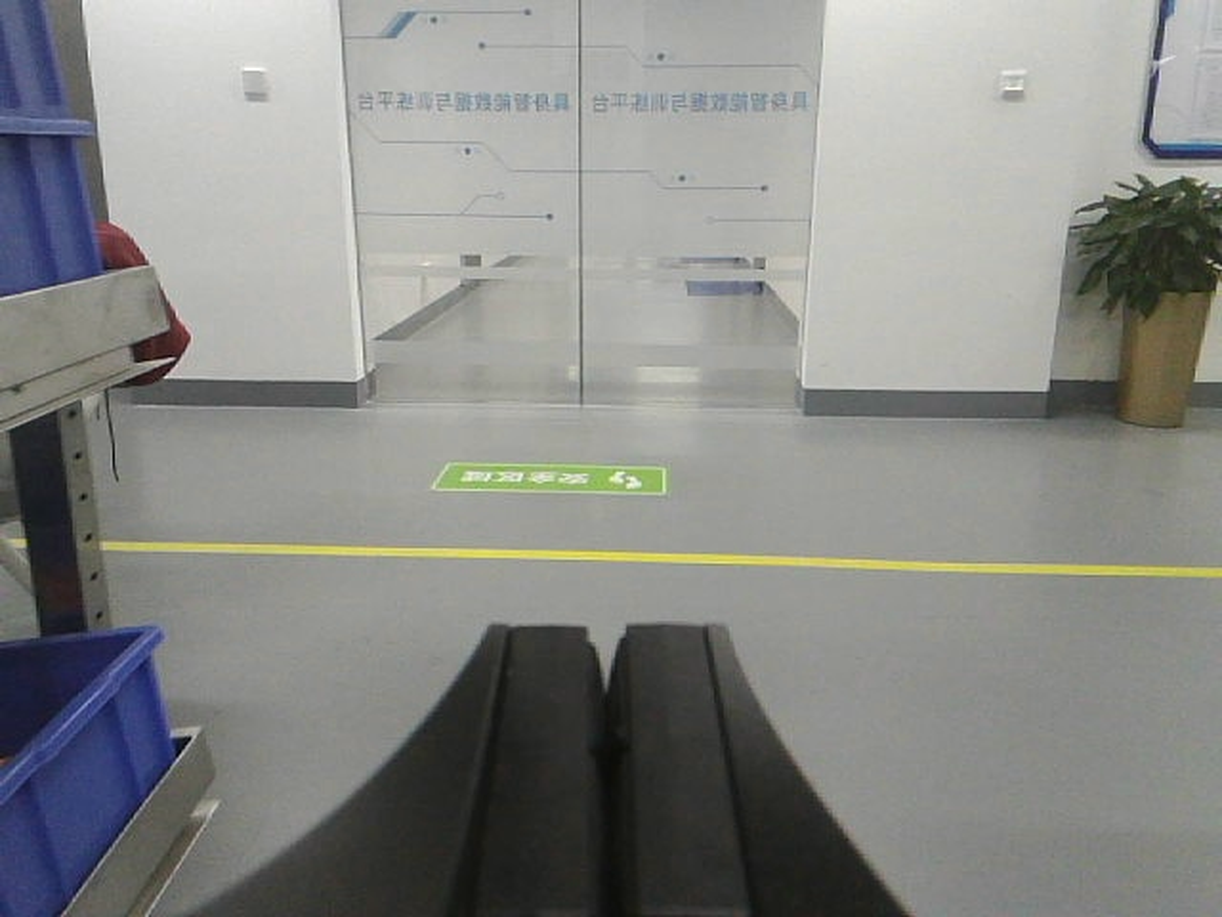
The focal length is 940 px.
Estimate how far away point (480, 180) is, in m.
3.719
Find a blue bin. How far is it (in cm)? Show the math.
Pixel: (86, 746)
Endpoints: (86, 633), (86, 875)
Size in pixels = 875 - 633 = 242 px
Real size ~ 25.2 cm
Depth = focal length * real size / size in pixels = 940 * 25.2 / 242 = 97.9 cm
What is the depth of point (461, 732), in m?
0.098
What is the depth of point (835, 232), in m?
3.623
